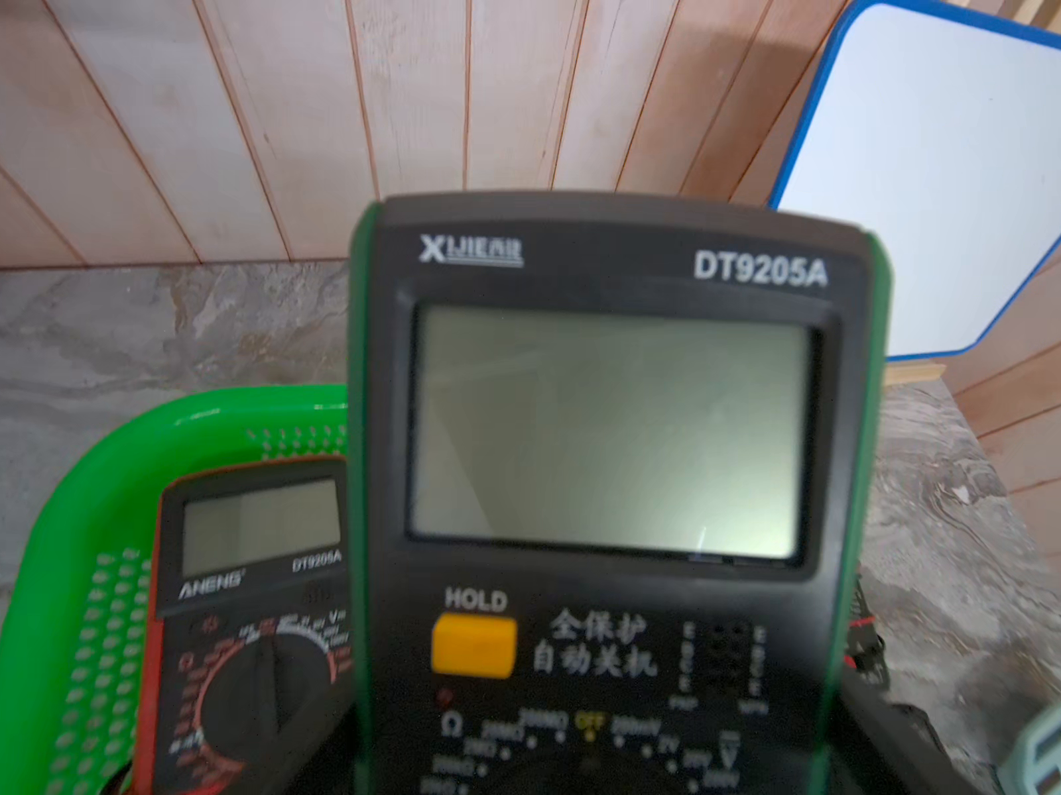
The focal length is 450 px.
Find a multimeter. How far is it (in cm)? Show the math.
Pixel: (615, 362)
Edges: (349, 493), (866, 493)
Apparent size = 866 − 349 = 517 px
True size ≈ 7.5 cm
Depth = focal length × true size ÷ apparent size = 450 × 7.5 ÷ 517 = 6.5 cm
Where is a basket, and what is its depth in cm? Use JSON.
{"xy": [76, 664], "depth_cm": 17.7}
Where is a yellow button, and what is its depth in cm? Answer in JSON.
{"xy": [474, 641], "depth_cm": 6.4}
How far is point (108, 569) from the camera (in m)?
0.197
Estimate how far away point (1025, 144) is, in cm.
27.9
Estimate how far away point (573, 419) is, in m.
0.064
